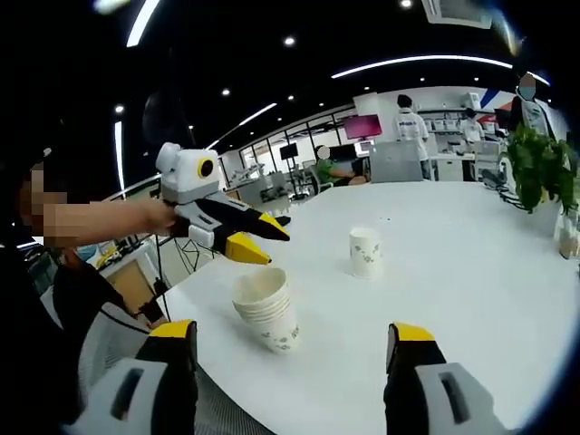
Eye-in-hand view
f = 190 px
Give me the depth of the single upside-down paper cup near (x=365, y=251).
32.9 cm

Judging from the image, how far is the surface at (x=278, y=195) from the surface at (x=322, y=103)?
290.7 cm

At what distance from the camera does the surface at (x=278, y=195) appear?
508.1 cm

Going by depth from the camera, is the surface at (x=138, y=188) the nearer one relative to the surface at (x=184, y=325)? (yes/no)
no

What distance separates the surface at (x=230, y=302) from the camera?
38.6 cm

